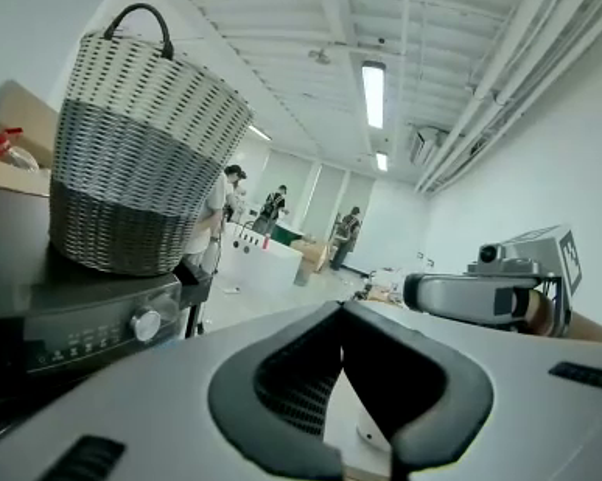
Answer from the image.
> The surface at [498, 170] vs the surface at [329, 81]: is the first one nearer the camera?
Yes
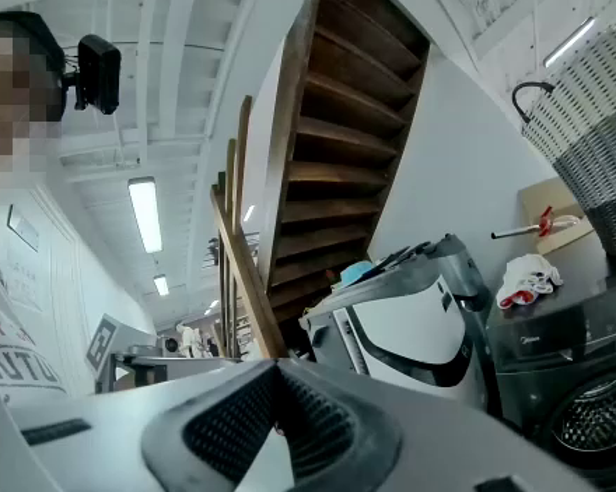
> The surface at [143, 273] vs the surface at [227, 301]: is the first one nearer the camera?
No
